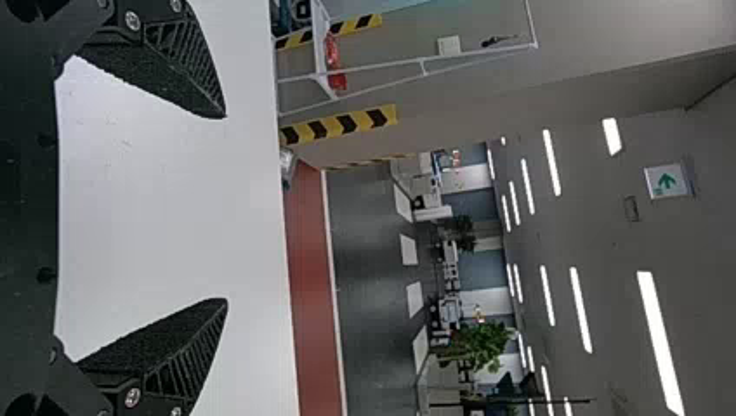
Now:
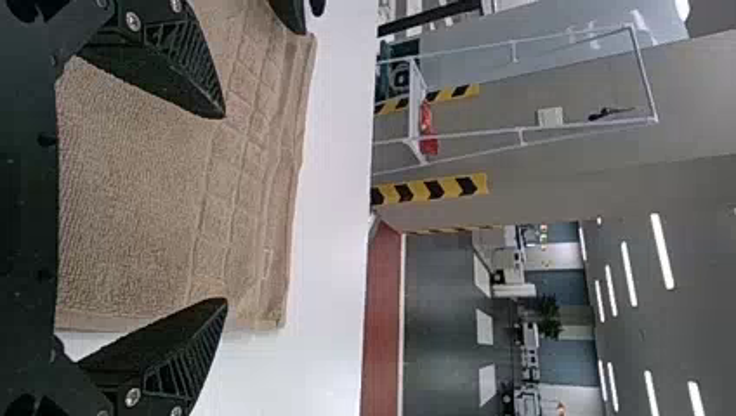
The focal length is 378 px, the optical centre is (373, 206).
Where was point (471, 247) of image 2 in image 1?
[390, 177]
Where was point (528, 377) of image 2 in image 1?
[450, 287]
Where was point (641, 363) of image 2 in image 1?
[538, 260]
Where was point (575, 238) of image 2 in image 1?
[484, 159]
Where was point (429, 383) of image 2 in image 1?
[361, 306]
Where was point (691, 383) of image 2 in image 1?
[572, 269]
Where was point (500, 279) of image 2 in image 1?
[420, 205]
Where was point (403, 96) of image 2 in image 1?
[307, 28]
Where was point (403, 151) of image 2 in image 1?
[312, 88]
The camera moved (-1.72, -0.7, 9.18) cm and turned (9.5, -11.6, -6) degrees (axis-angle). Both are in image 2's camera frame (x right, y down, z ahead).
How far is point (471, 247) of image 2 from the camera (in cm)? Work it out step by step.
Match in image 1: (390, 177)
Lens distortion: small
Corrected for the turn = (390, 177) rotated by (-9.5, 11.6, 6) degrees = (468, 246)
Shift in x = 468 - 471 = -3 px, too small to triangulate
Depth: about 647.5 cm
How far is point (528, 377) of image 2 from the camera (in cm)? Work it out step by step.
Match in image 1: (450, 287)
Lens distortion: small
Corrected for the turn = (450, 287) rotated by (-9.5, 11.6, 6) degrees = (527, 377)
Shift in x = 527 - 528 = -1 px, too small to triangulate
Depth: about 1238.6 cm
